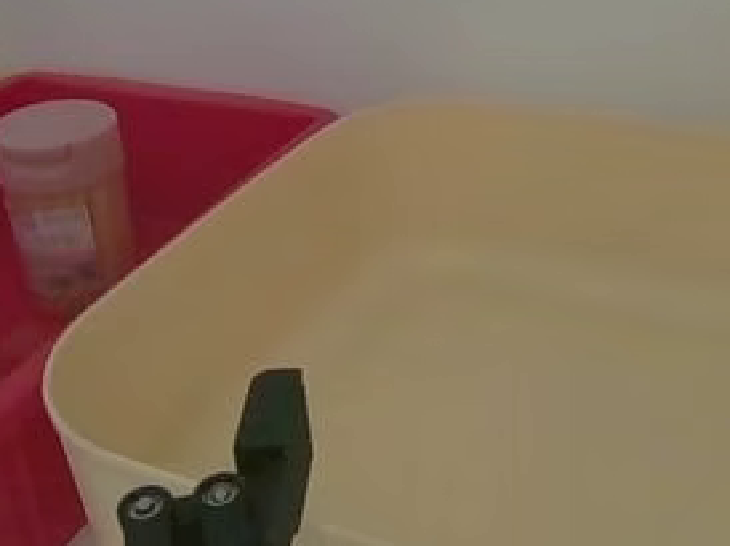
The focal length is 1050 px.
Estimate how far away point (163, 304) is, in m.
0.337
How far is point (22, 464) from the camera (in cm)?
28.9
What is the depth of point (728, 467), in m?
0.359
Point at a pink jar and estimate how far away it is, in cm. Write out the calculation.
Position in the image: (57, 147)
Edge pixels: (12, 215), (127, 192)
Size in the image = sqrt((127 - 12)**2 + (215 - 192)**2) = 117 px
Physical size ~ 4.4 cm
Distance = focal length * physical size / size in the image = 1050 * 4.4 / 117 = 39.5 cm
